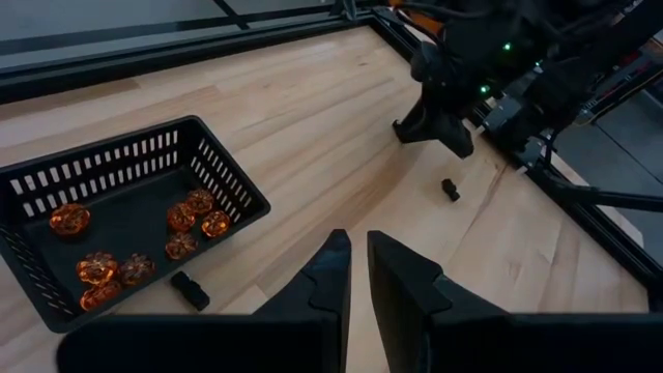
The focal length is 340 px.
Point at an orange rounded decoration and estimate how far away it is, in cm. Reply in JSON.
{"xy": [218, 221], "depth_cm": 29.4}
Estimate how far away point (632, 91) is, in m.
3.348
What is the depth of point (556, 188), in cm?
63.2
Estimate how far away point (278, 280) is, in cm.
30.5
